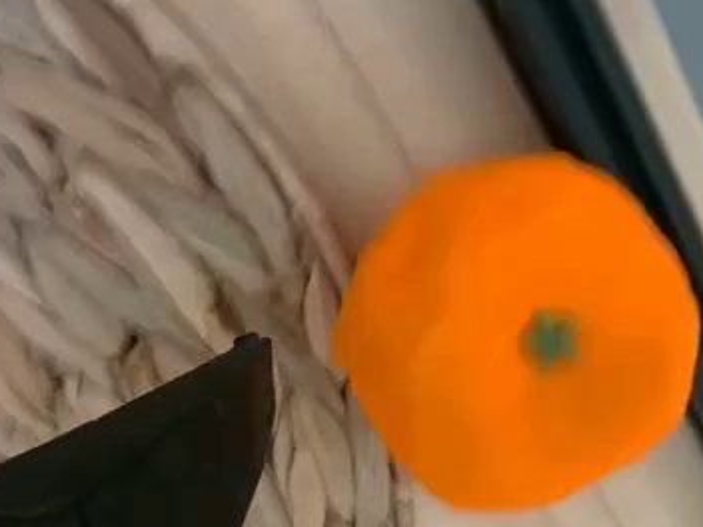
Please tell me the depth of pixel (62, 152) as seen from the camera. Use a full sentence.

From the viewpoint of this photo, pixel (62, 152) is 0.153 m away.

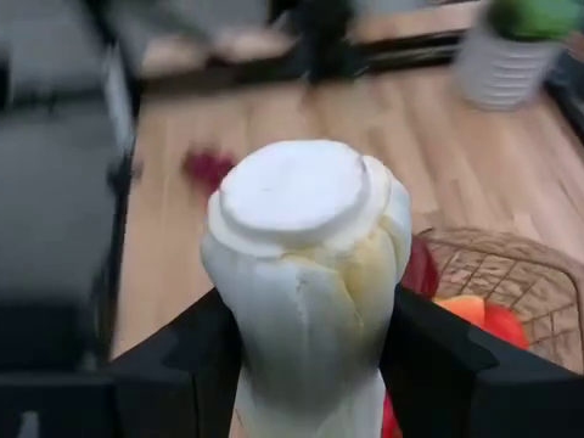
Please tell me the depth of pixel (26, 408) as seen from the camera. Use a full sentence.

From the viewpoint of this photo, pixel (26, 408) is 0.033 m away.

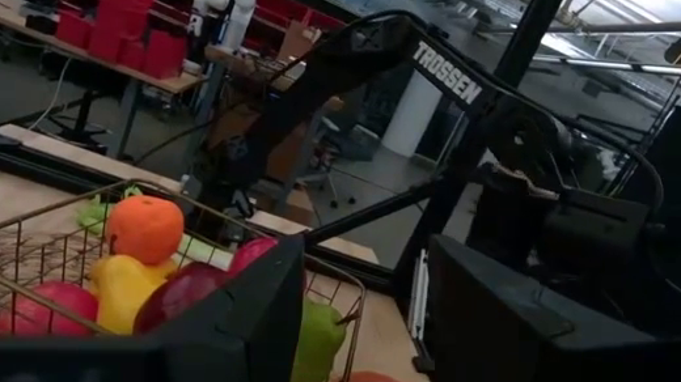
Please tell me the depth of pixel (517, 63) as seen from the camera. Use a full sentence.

From the viewpoint of this photo, pixel (517, 63) is 0.672 m away.

